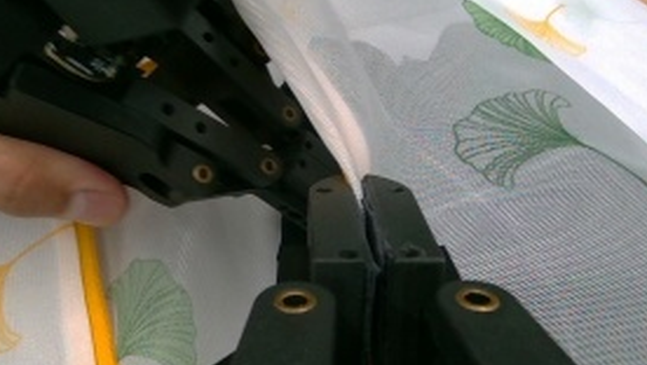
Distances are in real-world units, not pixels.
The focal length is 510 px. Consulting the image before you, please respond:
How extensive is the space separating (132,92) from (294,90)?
2.23 inches

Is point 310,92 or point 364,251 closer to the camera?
point 364,251

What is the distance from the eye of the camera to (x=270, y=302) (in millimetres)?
71

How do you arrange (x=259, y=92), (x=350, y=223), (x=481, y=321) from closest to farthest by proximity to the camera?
(x=481, y=321), (x=350, y=223), (x=259, y=92)

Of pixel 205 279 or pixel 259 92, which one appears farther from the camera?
pixel 205 279

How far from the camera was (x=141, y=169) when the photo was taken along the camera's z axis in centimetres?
13.0

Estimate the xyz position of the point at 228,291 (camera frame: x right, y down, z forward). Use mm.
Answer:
(-37, 42, 194)

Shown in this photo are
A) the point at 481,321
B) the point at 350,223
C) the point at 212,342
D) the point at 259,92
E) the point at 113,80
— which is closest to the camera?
the point at 481,321

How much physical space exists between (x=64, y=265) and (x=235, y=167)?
0.101 metres

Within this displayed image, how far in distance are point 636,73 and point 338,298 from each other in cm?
31.6

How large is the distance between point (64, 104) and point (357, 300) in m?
0.076

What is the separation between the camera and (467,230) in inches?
7.62

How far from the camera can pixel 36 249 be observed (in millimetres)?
191

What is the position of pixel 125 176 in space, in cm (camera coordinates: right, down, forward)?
(-5.2, -0.2, 13.2)

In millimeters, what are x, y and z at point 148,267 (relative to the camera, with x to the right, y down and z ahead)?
(-67, 33, 194)

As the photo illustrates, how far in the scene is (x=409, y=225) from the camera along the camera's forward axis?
0.089 meters

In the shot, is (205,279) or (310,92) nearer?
(310,92)

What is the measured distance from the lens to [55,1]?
10.0 cm

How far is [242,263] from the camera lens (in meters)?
0.201

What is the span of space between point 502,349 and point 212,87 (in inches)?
4.16

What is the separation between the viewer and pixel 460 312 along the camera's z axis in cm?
6.8

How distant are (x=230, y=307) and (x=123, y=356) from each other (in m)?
0.041

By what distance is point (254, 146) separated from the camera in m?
0.139
